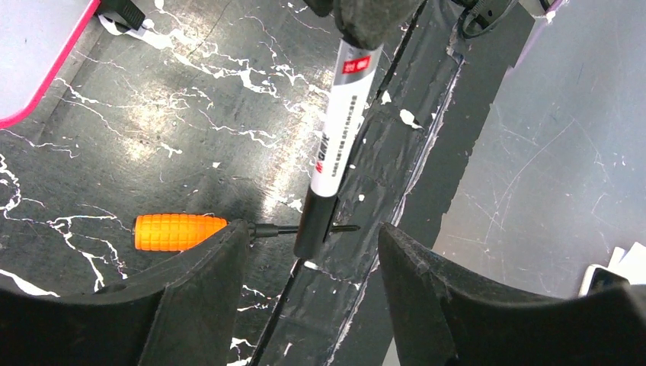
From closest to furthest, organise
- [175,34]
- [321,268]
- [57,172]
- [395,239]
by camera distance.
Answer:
1. [395,239]
2. [57,172]
3. [175,34]
4. [321,268]

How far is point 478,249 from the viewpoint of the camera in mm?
356

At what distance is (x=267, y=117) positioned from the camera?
27.1 centimetres

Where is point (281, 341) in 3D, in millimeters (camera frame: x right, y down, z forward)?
(-31, 137, 288)

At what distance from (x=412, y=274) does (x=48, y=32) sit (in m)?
0.235

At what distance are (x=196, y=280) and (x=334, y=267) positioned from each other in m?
0.226

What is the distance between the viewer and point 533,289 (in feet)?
1.279

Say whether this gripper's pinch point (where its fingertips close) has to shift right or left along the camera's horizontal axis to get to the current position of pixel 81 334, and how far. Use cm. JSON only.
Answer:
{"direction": "left", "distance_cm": 3.3}

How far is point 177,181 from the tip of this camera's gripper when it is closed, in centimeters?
14.7

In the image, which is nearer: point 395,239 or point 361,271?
point 395,239

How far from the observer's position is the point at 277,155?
276mm

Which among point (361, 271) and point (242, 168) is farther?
point (361, 271)

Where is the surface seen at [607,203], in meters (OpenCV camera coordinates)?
(0.382, 0.022, 0.427)

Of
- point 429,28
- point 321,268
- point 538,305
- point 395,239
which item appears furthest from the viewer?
point 429,28

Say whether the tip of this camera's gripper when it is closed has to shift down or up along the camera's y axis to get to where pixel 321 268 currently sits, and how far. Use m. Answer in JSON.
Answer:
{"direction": "down", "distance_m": 0.056}

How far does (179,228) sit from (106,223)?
0.184ft

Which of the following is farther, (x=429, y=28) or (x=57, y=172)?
(x=429, y=28)

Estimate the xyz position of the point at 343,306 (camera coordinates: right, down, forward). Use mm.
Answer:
(24, 112, 306)

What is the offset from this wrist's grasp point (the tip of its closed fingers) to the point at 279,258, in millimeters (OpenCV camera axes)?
(-29, 44, 132)

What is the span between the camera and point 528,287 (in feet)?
1.267

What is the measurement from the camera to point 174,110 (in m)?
0.247

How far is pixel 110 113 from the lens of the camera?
23.3 cm

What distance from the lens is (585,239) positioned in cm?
41.7

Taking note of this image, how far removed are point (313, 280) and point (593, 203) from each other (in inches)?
15.17

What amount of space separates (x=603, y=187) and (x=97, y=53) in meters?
0.570

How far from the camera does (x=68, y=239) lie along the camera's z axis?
229mm

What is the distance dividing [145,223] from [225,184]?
6.4cm
